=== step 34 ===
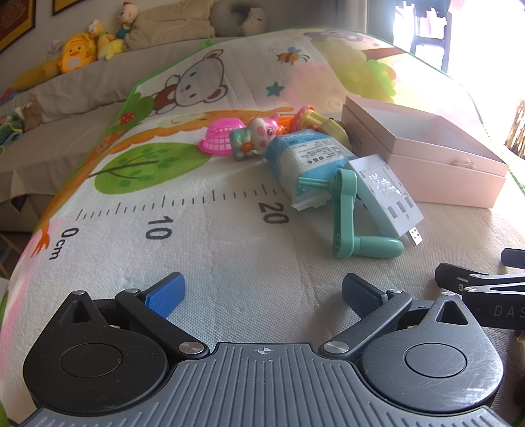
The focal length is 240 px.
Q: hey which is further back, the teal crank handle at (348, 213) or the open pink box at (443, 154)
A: The open pink box is more distant.
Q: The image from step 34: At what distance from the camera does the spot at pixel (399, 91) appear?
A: The camera is 459 mm from the spot at pixel (399, 91).
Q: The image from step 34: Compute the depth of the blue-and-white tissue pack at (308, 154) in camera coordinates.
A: 215 mm.
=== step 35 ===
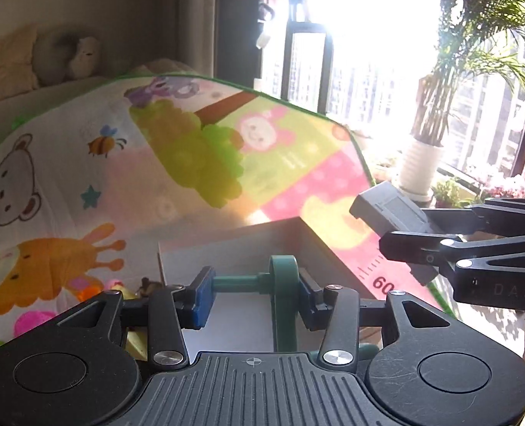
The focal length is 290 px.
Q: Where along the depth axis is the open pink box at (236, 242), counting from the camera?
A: Around 377 mm.
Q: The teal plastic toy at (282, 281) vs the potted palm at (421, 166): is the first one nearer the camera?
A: Yes
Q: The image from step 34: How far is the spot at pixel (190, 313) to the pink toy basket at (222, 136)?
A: About 233 mm.
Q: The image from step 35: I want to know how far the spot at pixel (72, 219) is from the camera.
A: Close to 459 mm.
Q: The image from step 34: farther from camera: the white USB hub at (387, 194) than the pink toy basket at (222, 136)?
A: No
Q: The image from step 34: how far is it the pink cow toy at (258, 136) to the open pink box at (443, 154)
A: Around 207 mm.
